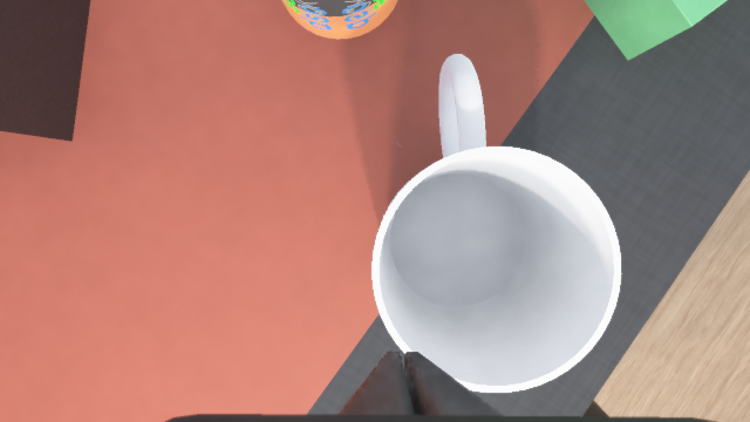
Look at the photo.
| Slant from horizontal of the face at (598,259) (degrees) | 90 |
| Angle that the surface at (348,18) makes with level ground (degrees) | 90 |
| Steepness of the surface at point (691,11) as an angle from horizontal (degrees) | 1 |
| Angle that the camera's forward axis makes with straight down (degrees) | 3 |
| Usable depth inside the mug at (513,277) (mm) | 102 |
